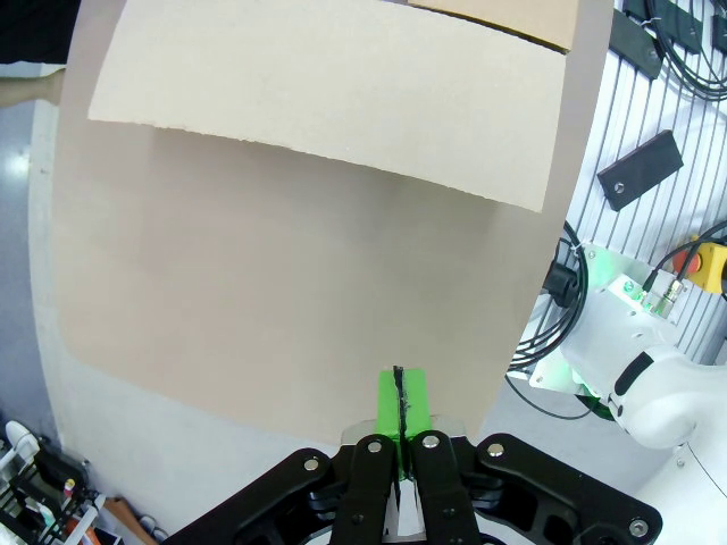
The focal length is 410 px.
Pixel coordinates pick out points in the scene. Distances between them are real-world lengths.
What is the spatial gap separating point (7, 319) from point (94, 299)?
1959mm

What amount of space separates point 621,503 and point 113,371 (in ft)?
1.98

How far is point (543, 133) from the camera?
0.25 metres

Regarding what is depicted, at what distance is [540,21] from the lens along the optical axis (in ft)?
0.78

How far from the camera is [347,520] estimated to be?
0.08 m

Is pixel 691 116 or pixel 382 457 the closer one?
pixel 382 457

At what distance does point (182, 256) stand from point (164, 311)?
8.0 cm

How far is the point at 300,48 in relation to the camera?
0.810 feet

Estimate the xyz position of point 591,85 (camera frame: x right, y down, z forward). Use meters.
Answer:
(0.233, -0.192, 0.337)

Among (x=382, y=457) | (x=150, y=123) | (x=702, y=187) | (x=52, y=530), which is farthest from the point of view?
(x=52, y=530)

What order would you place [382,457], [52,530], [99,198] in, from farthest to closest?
1. [52,530]
2. [99,198]
3. [382,457]

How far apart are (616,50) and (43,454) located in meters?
3.04

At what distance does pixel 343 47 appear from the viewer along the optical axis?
0.25m

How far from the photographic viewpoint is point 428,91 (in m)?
0.25

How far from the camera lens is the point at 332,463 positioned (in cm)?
10.3

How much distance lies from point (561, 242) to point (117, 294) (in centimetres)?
59.7

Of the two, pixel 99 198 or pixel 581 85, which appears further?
pixel 99 198

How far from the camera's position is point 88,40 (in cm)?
35.5

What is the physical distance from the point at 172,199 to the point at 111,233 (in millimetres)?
101

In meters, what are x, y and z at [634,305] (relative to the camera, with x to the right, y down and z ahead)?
(0.369, 0.040, 0.466)

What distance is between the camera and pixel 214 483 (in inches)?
68.17

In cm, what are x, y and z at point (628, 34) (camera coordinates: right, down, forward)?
(37.8, -33.9, 41.6)
